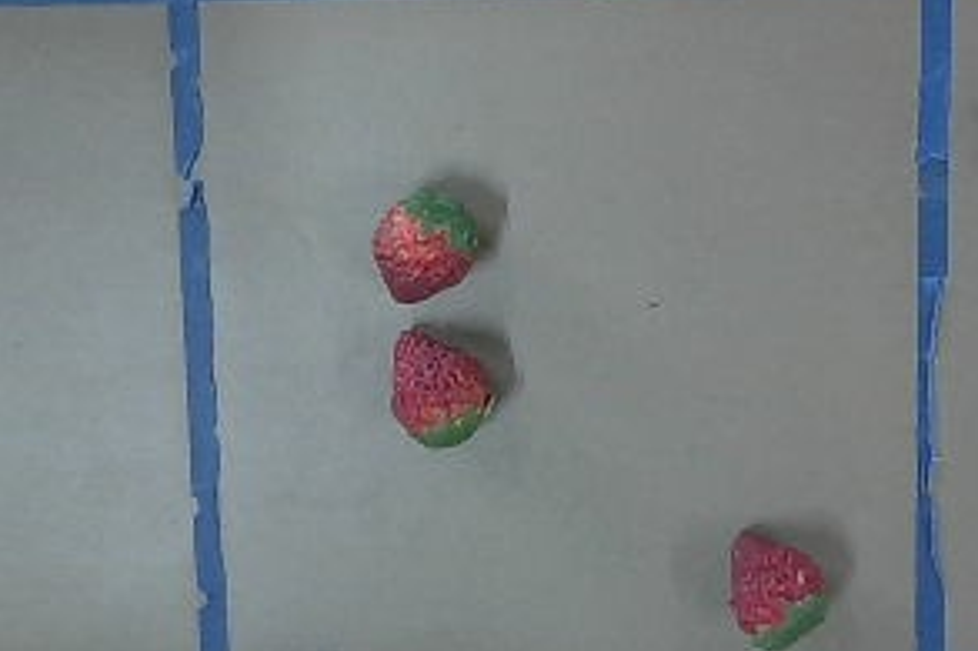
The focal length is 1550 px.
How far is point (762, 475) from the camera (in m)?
0.52
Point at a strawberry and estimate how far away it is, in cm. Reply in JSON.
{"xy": [776, 582], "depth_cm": 49.7}
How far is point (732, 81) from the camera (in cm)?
50.4
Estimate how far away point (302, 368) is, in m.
0.52
